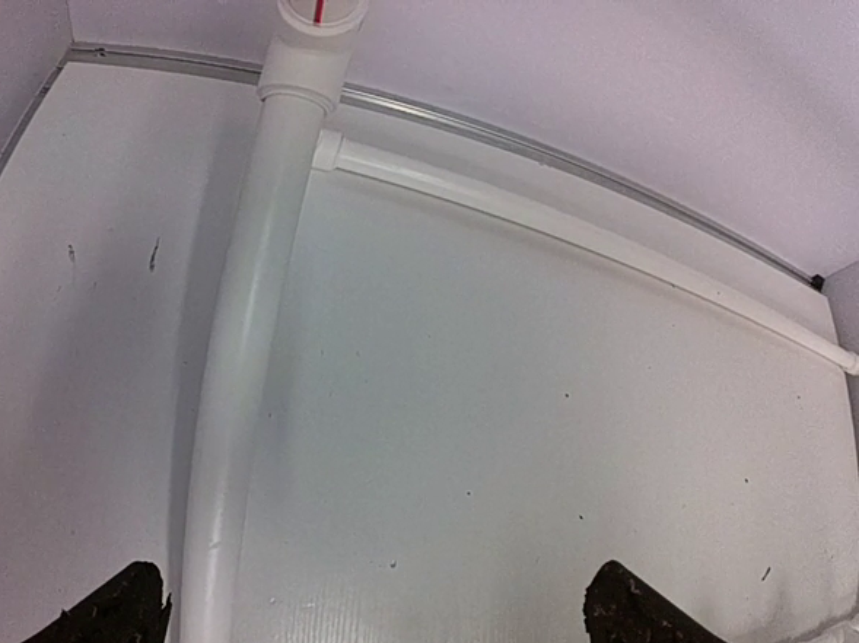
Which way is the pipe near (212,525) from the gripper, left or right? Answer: left
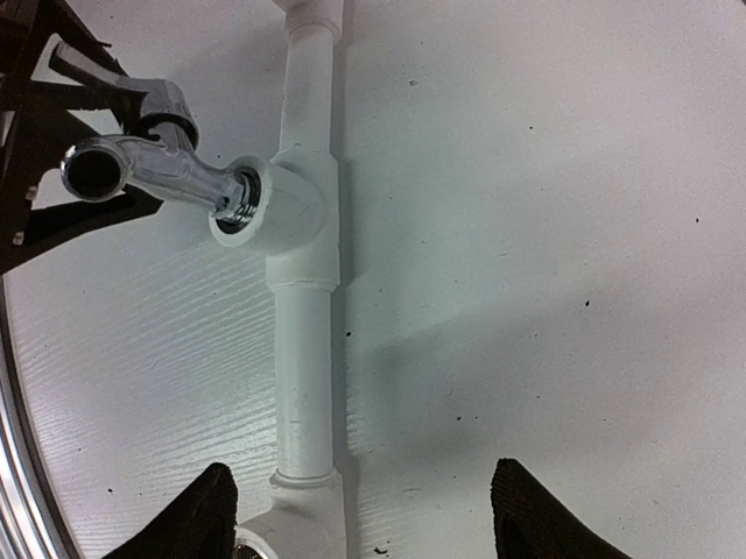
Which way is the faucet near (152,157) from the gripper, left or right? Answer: left
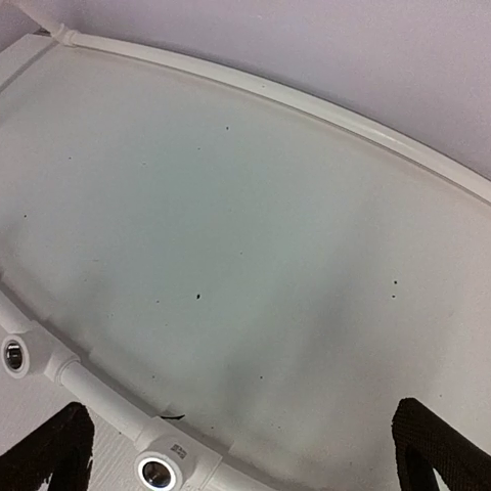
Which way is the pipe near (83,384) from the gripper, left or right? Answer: left
